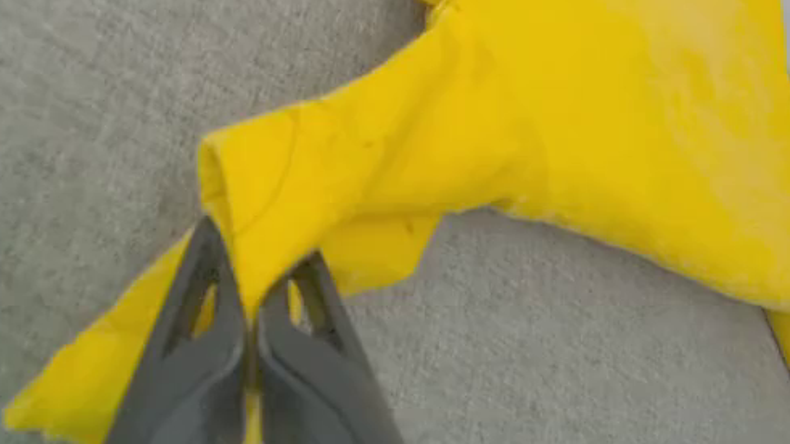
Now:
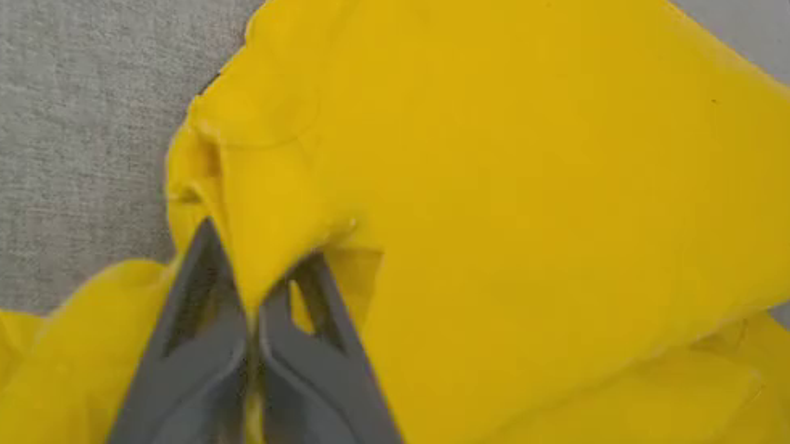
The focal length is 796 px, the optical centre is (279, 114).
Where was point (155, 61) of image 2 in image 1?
[465, 277]
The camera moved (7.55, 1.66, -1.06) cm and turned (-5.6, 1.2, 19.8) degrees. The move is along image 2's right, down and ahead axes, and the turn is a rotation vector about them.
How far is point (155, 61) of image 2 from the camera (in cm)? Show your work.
In image 1: (465, 277)
Lens distortion: small
Corrected for the turn = (465, 277) rotated by (5.6, -1.2, -19.8) degrees = (476, 130)
Disparity in x = 476 - 155 = 321 px
Pixels from centre = 476 - 279 = 197 px
Depth = (focal length * move right - pixels from centre * move ahead) / disparity = (796 * 7.55 - 197 * (-1.06)) / 321 = (6009.8 - (-208.82)) / 321 = 6218.62 / 321 = 19.4 cm
